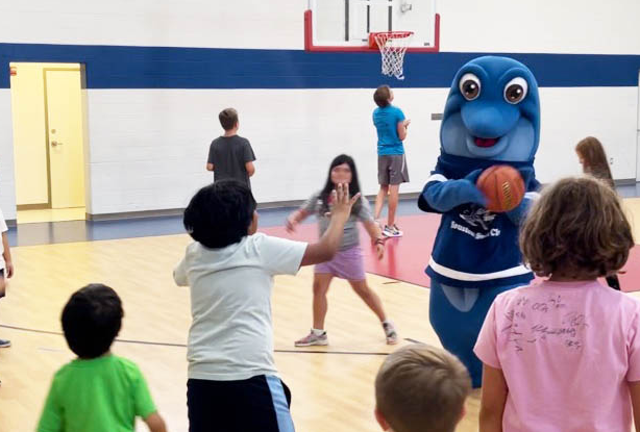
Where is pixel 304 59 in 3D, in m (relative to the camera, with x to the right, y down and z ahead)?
(-0.24, -2.49, 15.05)

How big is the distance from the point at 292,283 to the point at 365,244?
6.96 ft

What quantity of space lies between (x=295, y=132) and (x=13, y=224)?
4.49 m

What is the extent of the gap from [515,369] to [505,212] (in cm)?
304

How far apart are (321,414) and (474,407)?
89cm

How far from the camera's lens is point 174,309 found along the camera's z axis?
8.05 m

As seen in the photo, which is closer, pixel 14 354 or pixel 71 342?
pixel 71 342

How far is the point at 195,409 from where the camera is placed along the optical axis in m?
3.19

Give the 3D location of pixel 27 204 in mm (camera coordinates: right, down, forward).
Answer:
(-4718, -185, 15529)

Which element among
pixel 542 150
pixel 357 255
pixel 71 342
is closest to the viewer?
pixel 71 342

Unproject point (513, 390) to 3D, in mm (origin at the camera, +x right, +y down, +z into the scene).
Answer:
(484, 439, 2342)

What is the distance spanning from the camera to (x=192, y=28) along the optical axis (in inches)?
557

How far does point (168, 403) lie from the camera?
5523mm

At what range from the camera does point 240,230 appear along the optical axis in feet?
10.4

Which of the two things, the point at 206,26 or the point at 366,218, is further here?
the point at 206,26

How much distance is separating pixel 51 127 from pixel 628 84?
35.3ft

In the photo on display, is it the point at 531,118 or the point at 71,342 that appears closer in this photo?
the point at 71,342

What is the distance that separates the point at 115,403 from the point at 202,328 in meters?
0.43

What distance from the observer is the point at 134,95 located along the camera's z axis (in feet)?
45.7

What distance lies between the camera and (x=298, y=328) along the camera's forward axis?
731cm

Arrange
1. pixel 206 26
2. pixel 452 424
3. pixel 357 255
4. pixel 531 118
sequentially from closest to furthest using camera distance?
1. pixel 452 424
2. pixel 531 118
3. pixel 357 255
4. pixel 206 26

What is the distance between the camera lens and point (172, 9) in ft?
45.9

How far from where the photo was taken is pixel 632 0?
18.0 meters
